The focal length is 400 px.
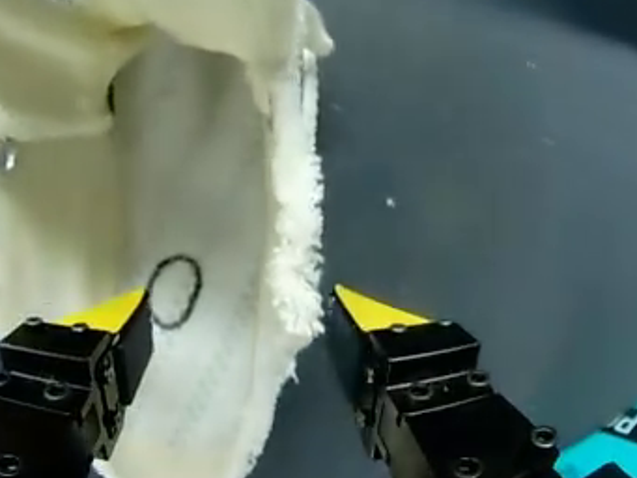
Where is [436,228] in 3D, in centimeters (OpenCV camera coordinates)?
(5.8, -0.3, 19.1)

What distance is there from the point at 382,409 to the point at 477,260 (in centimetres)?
13.4

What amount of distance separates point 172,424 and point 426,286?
135mm

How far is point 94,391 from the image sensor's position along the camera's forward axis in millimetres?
68

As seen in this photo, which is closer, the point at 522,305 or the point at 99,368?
the point at 99,368

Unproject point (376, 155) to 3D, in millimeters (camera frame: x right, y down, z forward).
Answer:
(28, -38, 183)

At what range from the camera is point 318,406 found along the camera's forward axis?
184 mm

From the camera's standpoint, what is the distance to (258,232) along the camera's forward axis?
164 mm

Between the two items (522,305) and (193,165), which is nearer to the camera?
(193,165)

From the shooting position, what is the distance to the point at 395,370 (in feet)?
0.280

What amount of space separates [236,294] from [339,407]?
81 mm

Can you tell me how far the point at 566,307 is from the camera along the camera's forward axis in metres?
0.215

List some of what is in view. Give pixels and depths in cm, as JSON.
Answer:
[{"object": "shoe", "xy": [133, 124], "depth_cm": 15.1}]

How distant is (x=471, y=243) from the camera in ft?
0.643

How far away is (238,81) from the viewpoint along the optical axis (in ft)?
0.525

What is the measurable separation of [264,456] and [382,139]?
0.549ft

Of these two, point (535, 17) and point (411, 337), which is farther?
point (535, 17)

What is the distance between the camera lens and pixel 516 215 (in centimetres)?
20.2
